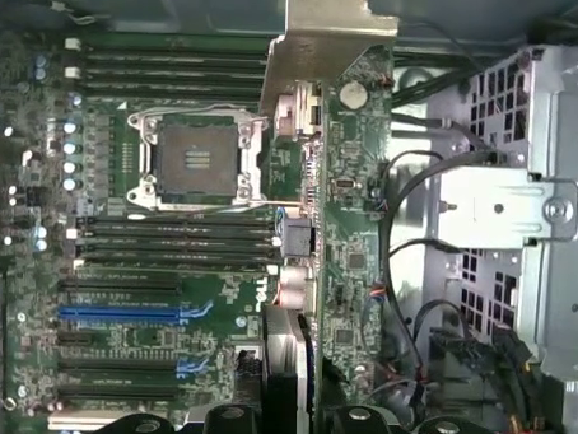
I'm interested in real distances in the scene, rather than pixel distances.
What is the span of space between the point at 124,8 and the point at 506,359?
32.6cm

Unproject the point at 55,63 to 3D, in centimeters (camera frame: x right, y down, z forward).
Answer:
(-17.1, -11.3, 35.7)

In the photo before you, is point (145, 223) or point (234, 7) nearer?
point (234, 7)

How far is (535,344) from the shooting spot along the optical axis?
1.031 ft

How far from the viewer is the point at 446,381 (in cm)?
31.8

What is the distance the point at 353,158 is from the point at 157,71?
0.517ft

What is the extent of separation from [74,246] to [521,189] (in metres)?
0.306

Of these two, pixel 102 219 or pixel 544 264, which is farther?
pixel 102 219

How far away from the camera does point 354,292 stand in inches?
15.08

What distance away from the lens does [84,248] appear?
36.2 centimetres

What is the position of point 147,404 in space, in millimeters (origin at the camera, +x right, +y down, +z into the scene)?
(-108, 143, 374)

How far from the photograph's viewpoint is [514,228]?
307 millimetres

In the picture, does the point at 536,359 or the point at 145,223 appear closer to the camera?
the point at 536,359

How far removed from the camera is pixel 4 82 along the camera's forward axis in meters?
0.357

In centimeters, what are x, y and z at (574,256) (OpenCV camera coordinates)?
(17.4, 2.4, 31.3)

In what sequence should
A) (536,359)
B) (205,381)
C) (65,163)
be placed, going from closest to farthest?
(536,359) < (65,163) < (205,381)

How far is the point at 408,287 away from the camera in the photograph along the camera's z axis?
40.1 centimetres

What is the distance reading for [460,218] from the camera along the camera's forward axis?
304 mm

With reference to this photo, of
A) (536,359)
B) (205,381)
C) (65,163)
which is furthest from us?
(205,381)

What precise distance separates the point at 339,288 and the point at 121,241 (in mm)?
167

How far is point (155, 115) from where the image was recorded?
0.364 meters

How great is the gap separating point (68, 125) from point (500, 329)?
12.89 inches

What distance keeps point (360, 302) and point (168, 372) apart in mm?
155
